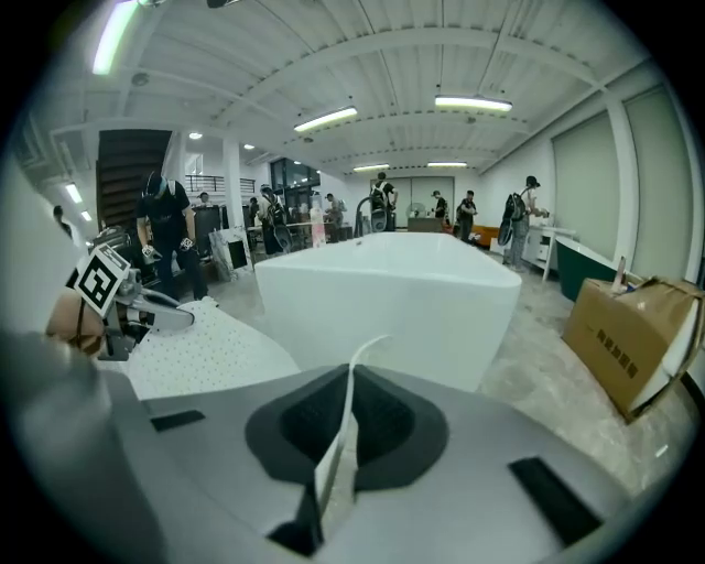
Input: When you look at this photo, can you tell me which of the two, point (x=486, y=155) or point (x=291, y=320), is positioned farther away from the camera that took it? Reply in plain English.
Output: In this photo, of point (x=486, y=155) and point (x=291, y=320), the more distant one is point (x=486, y=155).
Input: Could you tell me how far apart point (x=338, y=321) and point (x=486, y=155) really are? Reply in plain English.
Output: In the real scene, point (x=338, y=321) and point (x=486, y=155) are separated by 651 cm, point to point.
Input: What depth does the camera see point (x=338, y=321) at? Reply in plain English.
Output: Measured from the camera, point (x=338, y=321) is 43 cm away.
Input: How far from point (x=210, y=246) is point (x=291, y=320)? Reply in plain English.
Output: Going straight from point (x=291, y=320) to point (x=210, y=246) covers 292 cm.
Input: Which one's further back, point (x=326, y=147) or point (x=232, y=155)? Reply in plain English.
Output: Given point (x=326, y=147) and point (x=232, y=155), the farther one from the lens is point (x=326, y=147).
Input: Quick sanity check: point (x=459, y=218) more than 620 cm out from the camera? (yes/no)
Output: No
